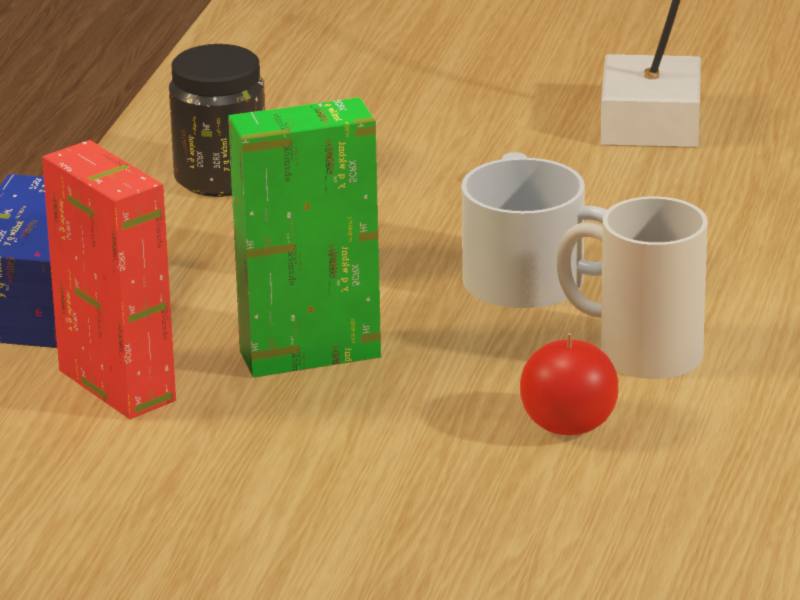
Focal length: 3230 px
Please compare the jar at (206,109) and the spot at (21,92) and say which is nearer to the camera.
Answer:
the jar at (206,109)
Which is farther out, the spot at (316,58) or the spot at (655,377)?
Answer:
the spot at (316,58)
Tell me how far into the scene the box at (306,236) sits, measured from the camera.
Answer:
approx. 2.16 m
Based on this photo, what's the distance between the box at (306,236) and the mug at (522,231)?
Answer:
approx. 0.17 m
